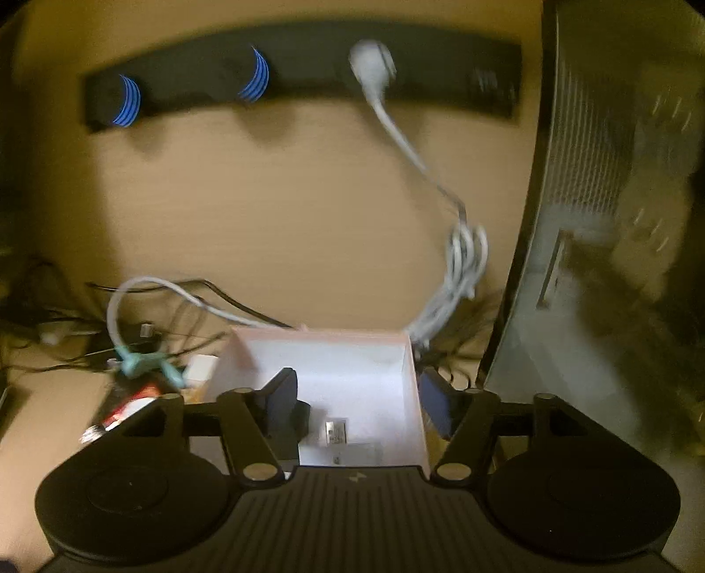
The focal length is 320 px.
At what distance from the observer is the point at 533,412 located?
0.257ft

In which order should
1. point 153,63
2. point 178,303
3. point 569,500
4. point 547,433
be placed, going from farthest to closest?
point 178,303
point 153,63
point 547,433
point 569,500

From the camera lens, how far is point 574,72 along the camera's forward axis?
0.593ft

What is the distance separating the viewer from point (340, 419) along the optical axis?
13.00 inches

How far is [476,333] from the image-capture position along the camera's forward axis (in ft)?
1.26

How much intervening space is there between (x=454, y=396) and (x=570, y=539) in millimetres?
68

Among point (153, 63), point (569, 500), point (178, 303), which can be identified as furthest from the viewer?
point (178, 303)

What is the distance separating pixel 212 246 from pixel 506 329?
0.35 metres

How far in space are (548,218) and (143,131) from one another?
44.0 cm

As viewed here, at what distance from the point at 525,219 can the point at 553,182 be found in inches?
2.70

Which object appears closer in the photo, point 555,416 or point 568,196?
point 555,416

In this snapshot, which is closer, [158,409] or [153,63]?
[158,409]

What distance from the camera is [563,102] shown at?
207 mm

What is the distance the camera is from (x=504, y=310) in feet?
1.17

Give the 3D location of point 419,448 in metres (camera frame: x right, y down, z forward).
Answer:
(0.049, 0.123, 0.245)

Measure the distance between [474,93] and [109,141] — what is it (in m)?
0.41

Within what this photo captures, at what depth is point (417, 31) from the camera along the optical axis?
0.21m

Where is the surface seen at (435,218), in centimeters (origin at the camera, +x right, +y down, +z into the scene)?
(8.0, -8.3, 33.0)

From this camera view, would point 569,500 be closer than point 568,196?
Yes

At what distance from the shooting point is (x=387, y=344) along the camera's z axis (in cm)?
34.9

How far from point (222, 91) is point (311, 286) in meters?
0.24

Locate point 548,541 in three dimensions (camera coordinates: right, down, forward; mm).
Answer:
(29, 37, 33)

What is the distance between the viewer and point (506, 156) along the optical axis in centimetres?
28.8
